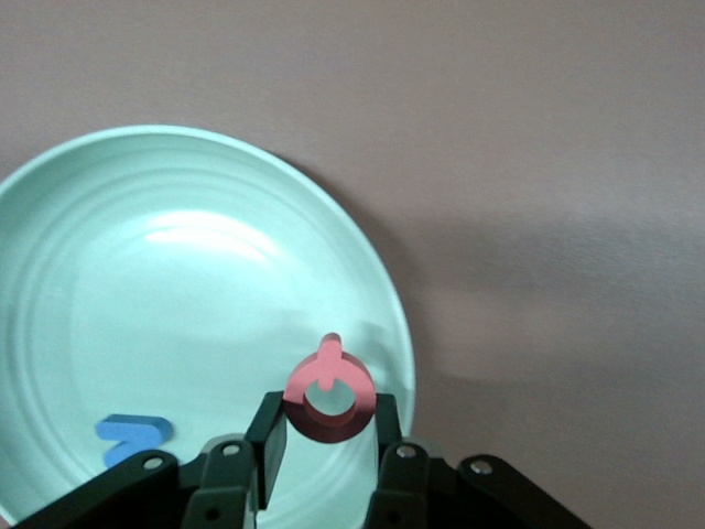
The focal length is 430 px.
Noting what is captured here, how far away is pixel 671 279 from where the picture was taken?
18.2cm

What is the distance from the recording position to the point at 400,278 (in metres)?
0.19

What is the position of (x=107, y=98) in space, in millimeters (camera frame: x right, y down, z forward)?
(-110, -75, 187)

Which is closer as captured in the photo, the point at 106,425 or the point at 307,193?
the point at 307,193

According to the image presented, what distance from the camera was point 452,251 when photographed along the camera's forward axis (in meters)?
0.19

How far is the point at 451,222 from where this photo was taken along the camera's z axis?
18.5 cm

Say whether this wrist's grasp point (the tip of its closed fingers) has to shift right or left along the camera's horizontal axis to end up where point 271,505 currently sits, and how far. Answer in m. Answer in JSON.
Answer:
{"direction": "left", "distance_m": 0.029}

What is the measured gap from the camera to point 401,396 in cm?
16.9

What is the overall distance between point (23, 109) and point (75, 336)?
0.10m

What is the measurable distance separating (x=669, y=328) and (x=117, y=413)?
0.25m

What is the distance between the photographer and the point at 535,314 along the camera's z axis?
7.38 inches

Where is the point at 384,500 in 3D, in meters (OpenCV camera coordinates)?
(0.006, 0.050, 0.092)

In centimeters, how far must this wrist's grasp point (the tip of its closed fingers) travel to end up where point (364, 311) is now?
4.9

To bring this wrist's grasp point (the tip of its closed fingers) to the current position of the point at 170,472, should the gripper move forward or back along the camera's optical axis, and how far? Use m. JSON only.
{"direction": "back", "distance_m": 0.053}

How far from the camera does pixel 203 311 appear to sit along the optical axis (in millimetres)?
191

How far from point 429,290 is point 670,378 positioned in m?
0.11

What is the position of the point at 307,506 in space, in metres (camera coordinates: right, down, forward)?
(-0.022, 0.106, 0.190)

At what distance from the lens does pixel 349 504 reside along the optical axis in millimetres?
179

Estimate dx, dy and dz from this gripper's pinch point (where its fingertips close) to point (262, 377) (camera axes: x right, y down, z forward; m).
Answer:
(-0.032, -0.013, 0.028)

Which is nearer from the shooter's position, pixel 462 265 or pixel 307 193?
pixel 307 193

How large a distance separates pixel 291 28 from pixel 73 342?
0.17 m

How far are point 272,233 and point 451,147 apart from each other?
8.4 centimetres

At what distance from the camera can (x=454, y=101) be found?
0.587ft

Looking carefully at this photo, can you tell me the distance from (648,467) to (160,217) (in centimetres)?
24.6
